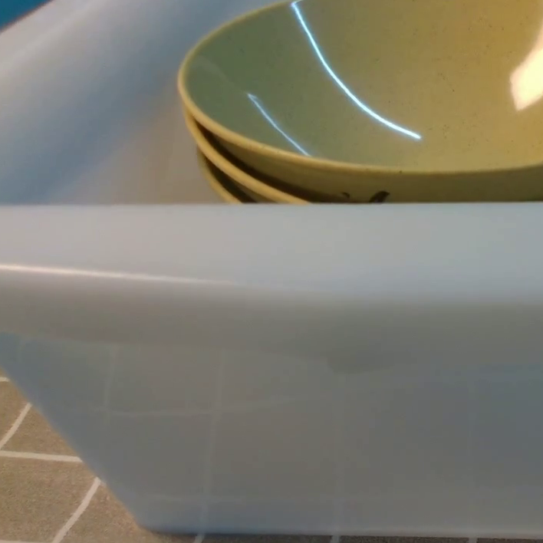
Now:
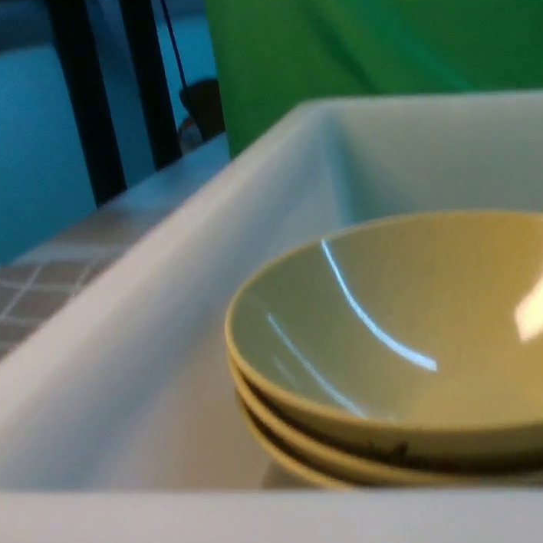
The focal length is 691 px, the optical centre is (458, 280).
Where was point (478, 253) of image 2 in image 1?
[469, 19]
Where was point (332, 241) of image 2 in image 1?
[303, 2]
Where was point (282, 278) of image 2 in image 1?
[244, 34]
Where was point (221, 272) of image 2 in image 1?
[173, 24]
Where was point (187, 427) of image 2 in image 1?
[147, 191]
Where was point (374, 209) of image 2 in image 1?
out of view
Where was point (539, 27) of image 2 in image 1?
out of view
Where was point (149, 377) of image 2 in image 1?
[95, 127]
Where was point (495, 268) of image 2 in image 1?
[487, 36]
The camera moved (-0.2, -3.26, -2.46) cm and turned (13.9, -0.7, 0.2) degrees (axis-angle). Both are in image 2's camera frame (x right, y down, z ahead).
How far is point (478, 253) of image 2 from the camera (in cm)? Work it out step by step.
Match in image 1: (469, 19)
Lens distortion: small
Corrected for the turn = (469, 19) rotated by (-13.9, 0.7, -0.2) degrees = (476, 198)
Shift in y = 198 - 253 = -55 px
Pixels from centre = 198 - 280 = -82 px
Depth = (focal length * move down - pixels from centre * move ahead) / shift = (691 * (-3.26) - (-82) * (-2.46)) / (-55) = (-2252.66 - 201.72) / (-55) = -2454.38 / (-55) = 44.6 cm
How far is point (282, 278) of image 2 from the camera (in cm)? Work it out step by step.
Match in image 1: (244, 34)
Lens distortion: small
Corrected for the turn = (244, 34) rotated by (-13.9, 0.7, -0.2) degrees = (264, 212)
Shift in y = 212 - 278 = -66 px
Pixels from centre = 212 - 280 = -68 px
Depth = (focal length * move down - pixels from centre * move ahead) / shift = (691 * (-3.26) - (-68) * (-2.46)) / (-66) = (-2252.66 - 167.28) / (-66) = -2419.94 / (-66) = 36.7 cm
